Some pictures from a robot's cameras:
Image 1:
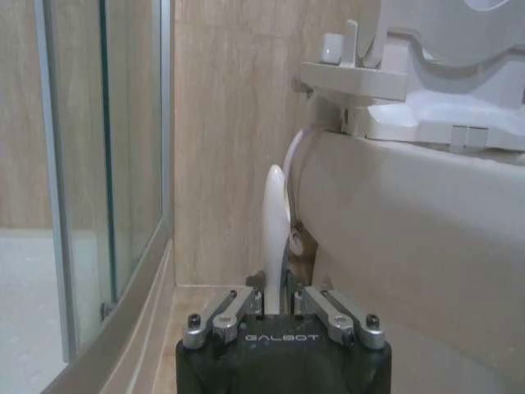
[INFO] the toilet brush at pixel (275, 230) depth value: 7.4 in
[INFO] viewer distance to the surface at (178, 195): 32.1 in
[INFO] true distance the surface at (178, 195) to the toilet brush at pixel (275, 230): 26.9 in
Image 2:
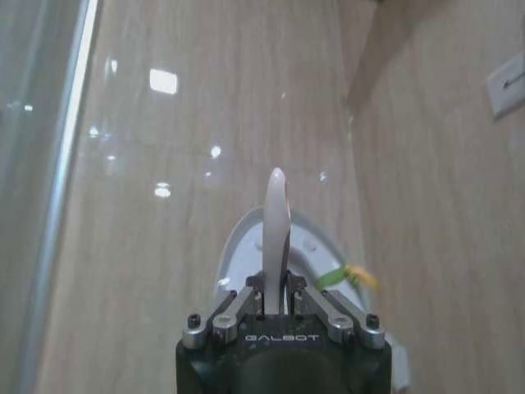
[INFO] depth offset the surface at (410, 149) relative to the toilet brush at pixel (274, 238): 28.8 in
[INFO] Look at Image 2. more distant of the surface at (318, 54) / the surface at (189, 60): the surface at (318, 54)
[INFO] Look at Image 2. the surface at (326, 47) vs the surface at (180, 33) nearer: the surface at (180, 33)
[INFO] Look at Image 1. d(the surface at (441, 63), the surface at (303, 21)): 16.1 in
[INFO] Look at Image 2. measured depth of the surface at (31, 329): 27.7 in
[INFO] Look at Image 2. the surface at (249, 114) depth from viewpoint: 43.5 in
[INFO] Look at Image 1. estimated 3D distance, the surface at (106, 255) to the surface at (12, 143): 22.7 in
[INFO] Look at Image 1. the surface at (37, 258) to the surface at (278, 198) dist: 31.2 in
